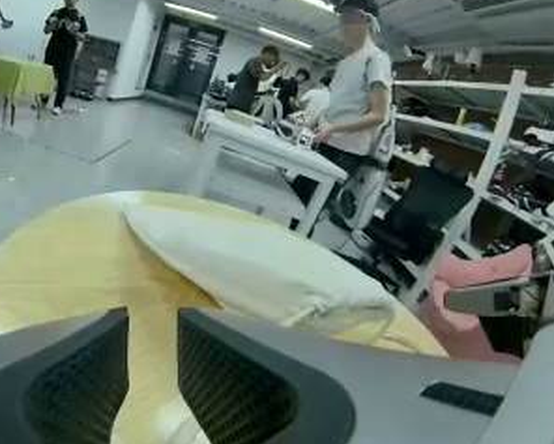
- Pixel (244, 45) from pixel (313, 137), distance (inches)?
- 168.5 in
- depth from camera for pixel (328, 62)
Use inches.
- That's 206.9 in.
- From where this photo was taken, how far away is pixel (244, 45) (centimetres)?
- 468.9 cm from the camera.
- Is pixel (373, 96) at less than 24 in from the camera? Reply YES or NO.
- NO
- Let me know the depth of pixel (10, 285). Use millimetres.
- Roughly 167 mm.
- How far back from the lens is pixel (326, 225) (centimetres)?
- Estimated at 332.7 cm.
